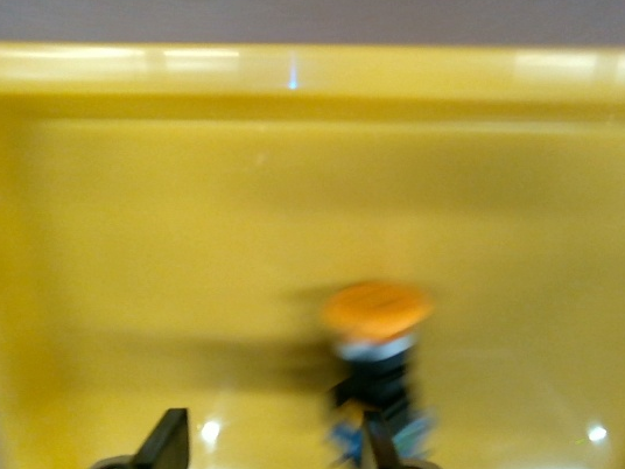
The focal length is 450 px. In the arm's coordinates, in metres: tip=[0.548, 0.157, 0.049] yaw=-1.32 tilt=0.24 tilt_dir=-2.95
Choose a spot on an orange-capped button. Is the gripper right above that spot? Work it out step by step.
Orange-capped button: at (376, 338)
Spot straight below the gripper: (285, 355)
Error right in the image ≈ 0.038 m
Error up in the image ≈ 0.021 m
Image right, in the arm's axes = (cos(yaw), sin(yaw)) = (cos(-1.32), sin(-1.32)) = (0.248, -0.969)
Image up, in the arm's axes = (-sin(yaw), cos(yaw)) = (0.969, 0.248)
Move = error right × image right + error up × image up = 0.038 × (0.248, -0.969) + 0.021 × (0.969, 0.248) = (0.030, -0.032) m
Target = tip + move = (0.548, 0.157) + (0.030, -0.032) = (0.578, 0.125) m
Distance to move = √(0.030² + (-0.032)²) = 0.044 m
Lined up (within 0.02 m)? 0.044 ≥ 0.02, so no
